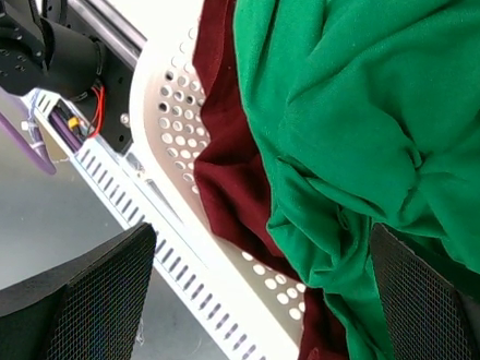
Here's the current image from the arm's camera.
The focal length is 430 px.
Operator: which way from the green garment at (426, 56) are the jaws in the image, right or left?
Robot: left
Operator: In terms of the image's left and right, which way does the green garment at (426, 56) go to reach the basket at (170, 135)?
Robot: left
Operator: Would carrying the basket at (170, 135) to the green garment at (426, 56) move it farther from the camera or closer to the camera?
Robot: closer
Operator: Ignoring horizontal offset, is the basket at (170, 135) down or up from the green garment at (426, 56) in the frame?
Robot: down
